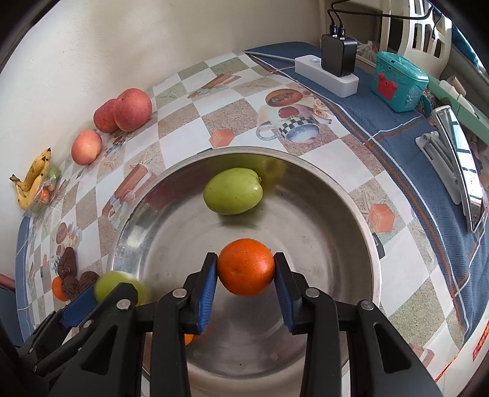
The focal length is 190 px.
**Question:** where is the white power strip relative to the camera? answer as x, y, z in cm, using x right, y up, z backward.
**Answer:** (10.7, 23.9, -22.9)

